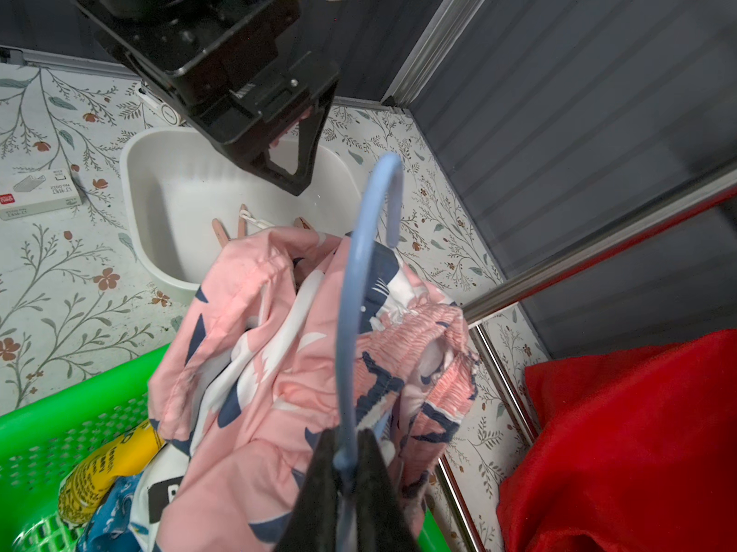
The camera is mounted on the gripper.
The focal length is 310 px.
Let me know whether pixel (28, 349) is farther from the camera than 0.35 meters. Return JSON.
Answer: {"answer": false}
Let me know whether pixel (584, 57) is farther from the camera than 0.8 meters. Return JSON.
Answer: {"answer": false}
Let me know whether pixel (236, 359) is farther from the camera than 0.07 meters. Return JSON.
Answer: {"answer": true}
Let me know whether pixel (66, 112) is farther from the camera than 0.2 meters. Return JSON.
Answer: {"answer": true}
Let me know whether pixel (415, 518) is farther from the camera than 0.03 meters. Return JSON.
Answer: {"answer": true}
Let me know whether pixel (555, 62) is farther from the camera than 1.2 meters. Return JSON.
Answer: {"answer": false}
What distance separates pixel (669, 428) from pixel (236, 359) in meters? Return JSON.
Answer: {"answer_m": 0.407}
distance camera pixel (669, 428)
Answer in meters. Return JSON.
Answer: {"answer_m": 0.320}
